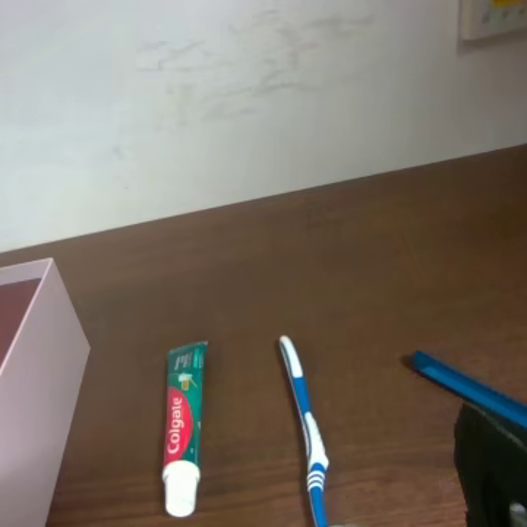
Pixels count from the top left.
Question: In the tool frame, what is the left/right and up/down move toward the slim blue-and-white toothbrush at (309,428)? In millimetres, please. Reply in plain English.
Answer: Aligning the claw with the slim blue-and-white toothbrush at (309,428) in the gripper frame takes 63 mm right and 134 mm down.

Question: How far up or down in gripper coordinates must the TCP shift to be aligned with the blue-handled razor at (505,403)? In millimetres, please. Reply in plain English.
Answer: The gripper's vertical error to the blue-handled razor at (505,403), expressed in its own frame, is 118 mm down.

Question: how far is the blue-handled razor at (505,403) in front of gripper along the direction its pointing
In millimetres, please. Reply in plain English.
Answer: Depth-wise, along the approach, the blue-handled razor at (505,403) lies in front of the fingers by 145 mm.

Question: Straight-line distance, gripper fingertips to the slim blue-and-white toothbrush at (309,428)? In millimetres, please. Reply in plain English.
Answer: The gap between the jaw tips and the slim blue-and-white toothbrush at (309,428) is about 205 mm.

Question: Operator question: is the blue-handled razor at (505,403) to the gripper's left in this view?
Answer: No.

